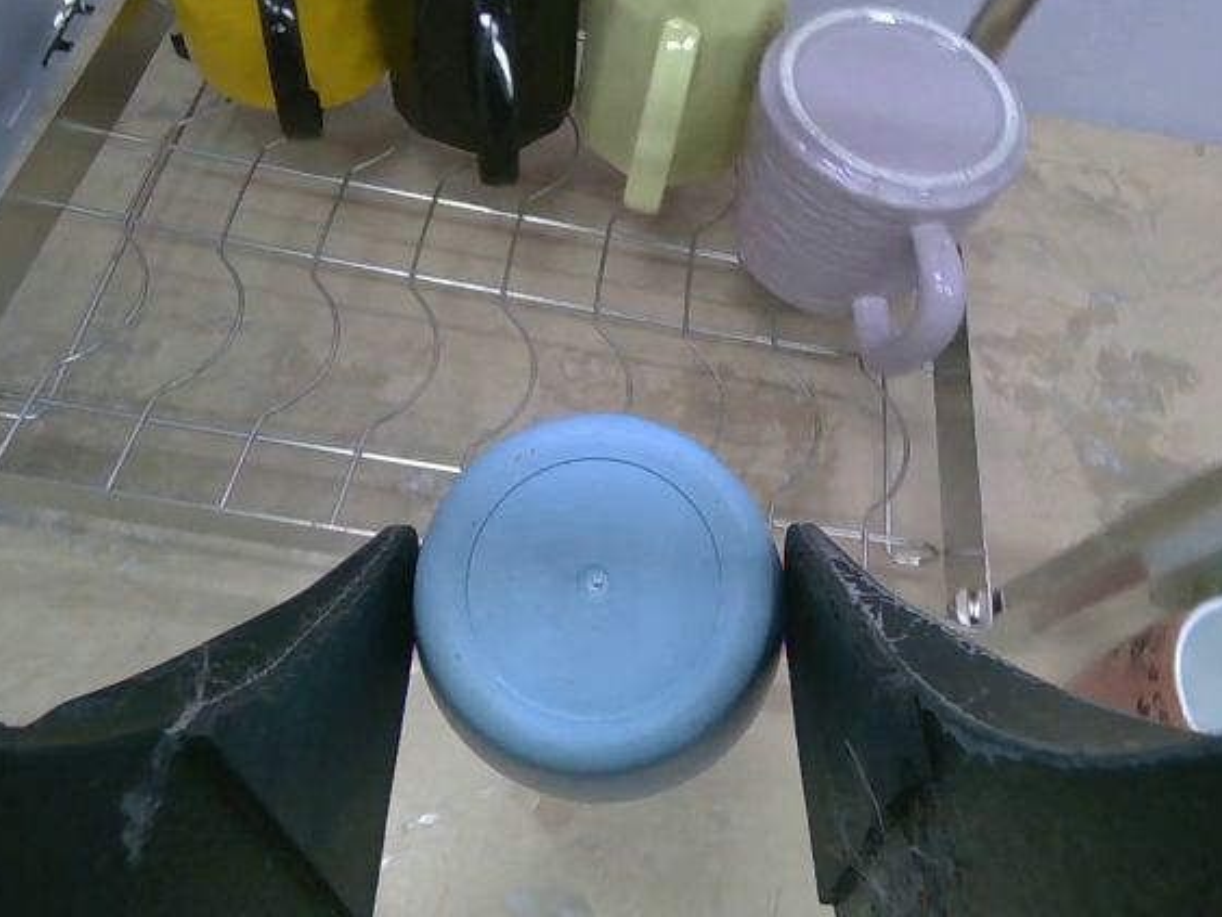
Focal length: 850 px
Across the image, toward the black handle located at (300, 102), which way does the cup need to go? Left or right? -> Left
Is the cup narrow enough for the fingers, given they open to 200 mm? Return a boolean. -> True
